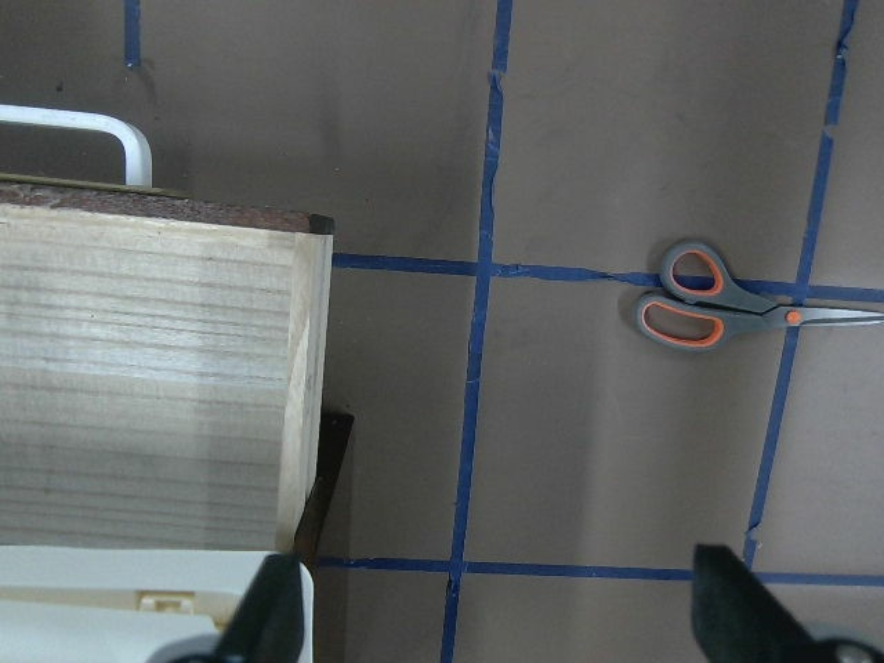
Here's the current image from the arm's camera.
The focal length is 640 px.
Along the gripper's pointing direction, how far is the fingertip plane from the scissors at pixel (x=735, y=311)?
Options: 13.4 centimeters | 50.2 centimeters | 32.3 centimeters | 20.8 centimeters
32.3 centimeters
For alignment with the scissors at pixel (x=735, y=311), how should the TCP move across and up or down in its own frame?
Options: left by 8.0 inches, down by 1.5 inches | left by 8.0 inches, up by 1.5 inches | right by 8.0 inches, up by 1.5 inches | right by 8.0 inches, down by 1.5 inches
right by 8.0 inches, up by 1.5 inches
